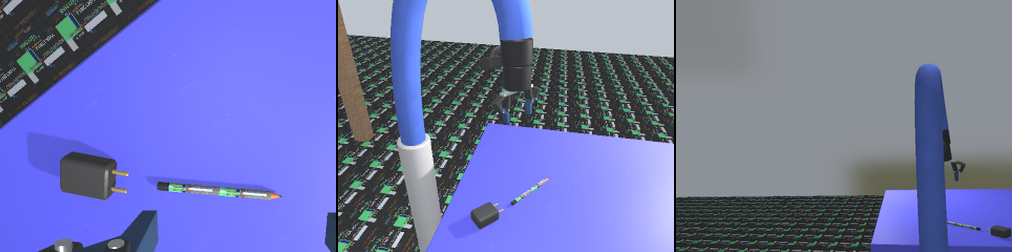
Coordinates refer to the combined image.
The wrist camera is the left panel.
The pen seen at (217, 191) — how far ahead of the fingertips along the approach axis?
The pen seen at (217, 191) is 162 mm ahead.
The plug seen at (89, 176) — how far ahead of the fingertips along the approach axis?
The plug seen at (89, 176) is 150 mm ahead.
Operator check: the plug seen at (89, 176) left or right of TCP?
From what I can see, left.
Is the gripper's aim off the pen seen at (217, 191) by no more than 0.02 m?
no
